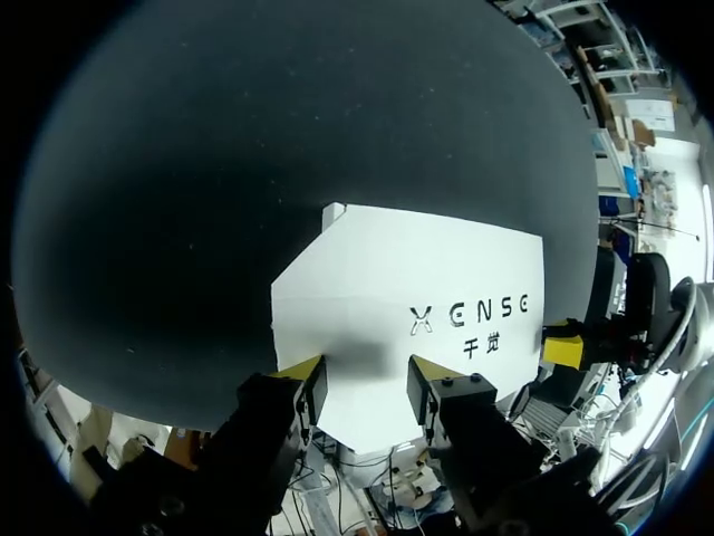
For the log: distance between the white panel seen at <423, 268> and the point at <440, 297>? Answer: 2.2 cm
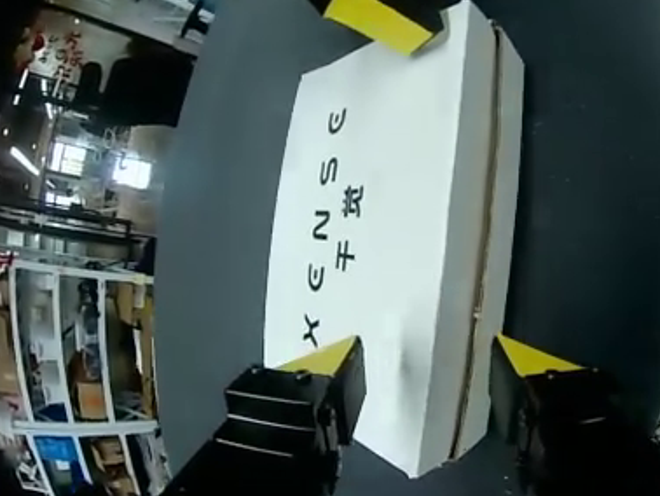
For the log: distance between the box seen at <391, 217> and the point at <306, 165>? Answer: 7.6 cm
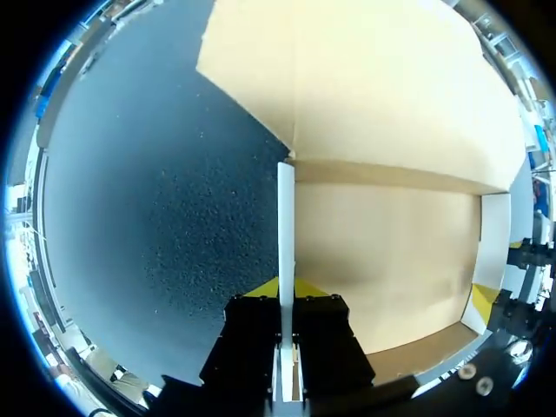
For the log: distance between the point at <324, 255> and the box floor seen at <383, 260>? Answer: 4.1 cm
